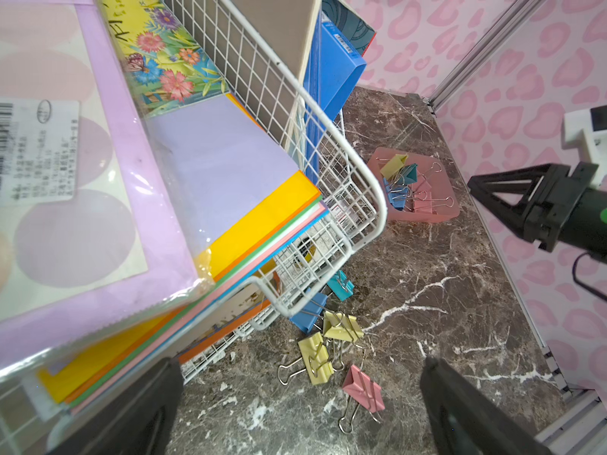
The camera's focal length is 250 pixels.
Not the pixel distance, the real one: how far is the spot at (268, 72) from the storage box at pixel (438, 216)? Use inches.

approx. 18.0 inches

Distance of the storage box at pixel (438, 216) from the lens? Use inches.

approx. 19.7 inches

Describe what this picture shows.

A white wire rack holding paper and packaged stationery stands on a dark marbled surface with colourful binder clips scattered beside it, a pink tray of more clips further back, and a black robotic gripper at the right against pink heart-patterned walls.

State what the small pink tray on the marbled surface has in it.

The small pink tray has binder clips in it.

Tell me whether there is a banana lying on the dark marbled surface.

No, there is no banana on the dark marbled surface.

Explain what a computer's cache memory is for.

Cache memory keeps frequently used data close to the processor so it can be reached more quickly.

